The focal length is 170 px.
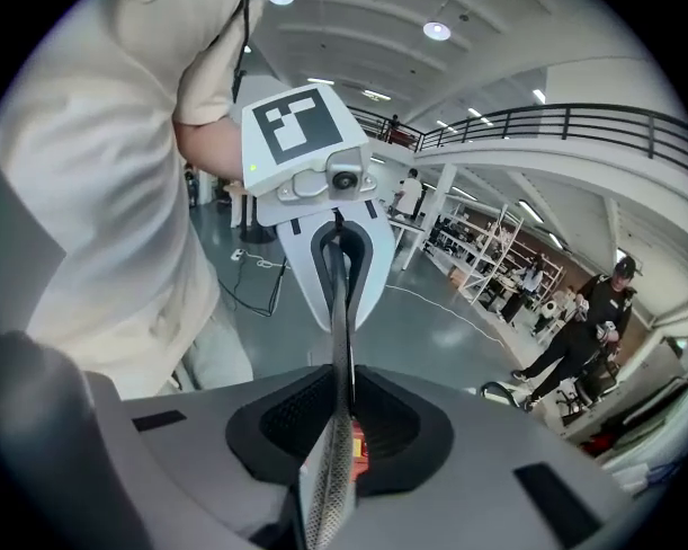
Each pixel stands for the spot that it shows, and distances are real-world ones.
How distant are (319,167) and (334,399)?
16.1cm

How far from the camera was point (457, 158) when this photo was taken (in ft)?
9.603

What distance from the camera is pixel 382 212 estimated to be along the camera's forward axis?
14.0 cm

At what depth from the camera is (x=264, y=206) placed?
12.6 cm

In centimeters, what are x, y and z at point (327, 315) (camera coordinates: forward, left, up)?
(13.0, 1.3, -3.1)

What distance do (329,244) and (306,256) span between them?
3.0cm

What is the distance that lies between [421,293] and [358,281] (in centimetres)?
244.4

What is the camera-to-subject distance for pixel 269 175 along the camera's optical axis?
0.338ft

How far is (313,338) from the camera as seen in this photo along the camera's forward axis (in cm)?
126.7

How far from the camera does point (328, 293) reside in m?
0.132

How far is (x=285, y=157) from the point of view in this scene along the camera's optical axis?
3.93 inches

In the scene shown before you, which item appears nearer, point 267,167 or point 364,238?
point 267,167

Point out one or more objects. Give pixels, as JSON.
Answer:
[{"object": "dust bag", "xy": [340, 327]}, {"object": "red vacuum cleaner", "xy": [356, 449]}]

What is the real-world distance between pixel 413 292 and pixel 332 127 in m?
2.409

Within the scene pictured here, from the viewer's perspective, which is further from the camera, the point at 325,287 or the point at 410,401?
the point at 325,287

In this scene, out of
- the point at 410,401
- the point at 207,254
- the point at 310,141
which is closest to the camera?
the point at 410,401

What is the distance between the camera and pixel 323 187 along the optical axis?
0.120 m

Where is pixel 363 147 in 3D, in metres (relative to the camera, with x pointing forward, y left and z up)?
(0.105, -0.014, 0.091)
